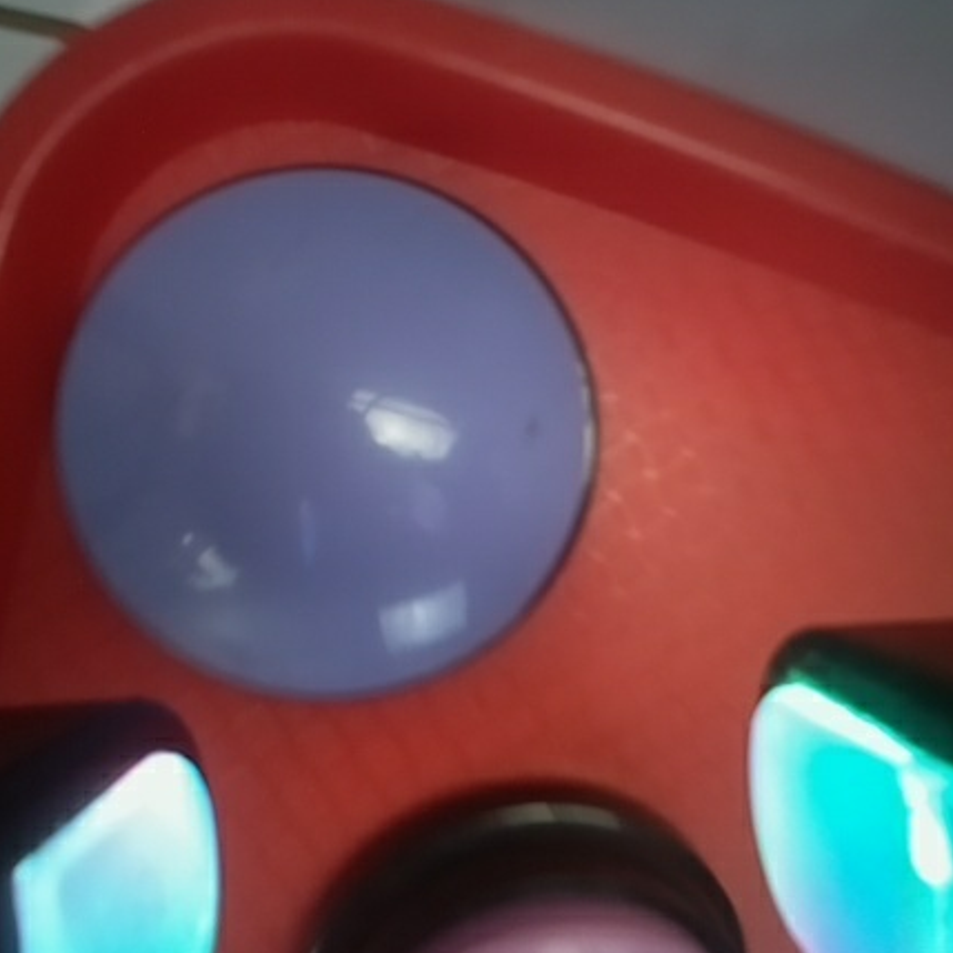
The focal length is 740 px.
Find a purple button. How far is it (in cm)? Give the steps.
Position in the image: (325, 429)
Opposite edges: (171, 647), (477, 218)
Size in pixels = √((477 − 171)² + (647 − 218)²) = 527 px
Real size ≈ 7.3 cm
Depth = focal length × real size ÷ size in pixels = 740 × 7.3 ÷ 527 = 10.3 cm
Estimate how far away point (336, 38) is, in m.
0.113
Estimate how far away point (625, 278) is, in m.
0.138
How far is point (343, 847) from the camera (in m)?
0.136
